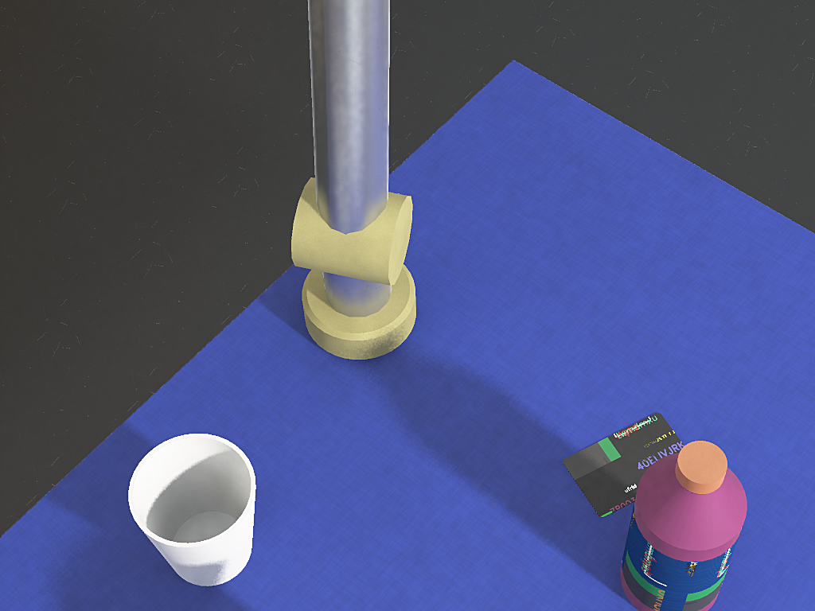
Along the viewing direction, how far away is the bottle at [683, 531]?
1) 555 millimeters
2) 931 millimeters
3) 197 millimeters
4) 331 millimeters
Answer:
2
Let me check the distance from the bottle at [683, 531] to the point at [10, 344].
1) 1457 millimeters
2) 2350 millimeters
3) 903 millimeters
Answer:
1
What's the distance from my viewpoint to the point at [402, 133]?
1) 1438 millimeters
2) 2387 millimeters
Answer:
2
